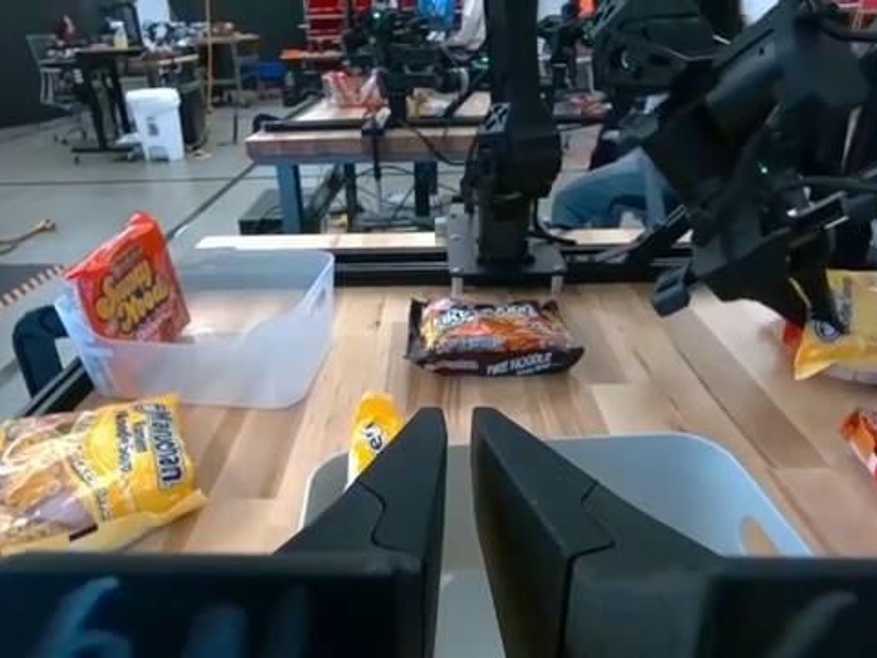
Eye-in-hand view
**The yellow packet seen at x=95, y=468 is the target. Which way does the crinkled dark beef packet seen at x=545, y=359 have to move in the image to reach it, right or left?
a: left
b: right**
a

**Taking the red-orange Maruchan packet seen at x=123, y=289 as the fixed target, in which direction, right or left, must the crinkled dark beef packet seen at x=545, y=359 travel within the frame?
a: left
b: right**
a

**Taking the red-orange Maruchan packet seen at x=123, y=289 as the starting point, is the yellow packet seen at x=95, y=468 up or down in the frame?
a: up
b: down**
b

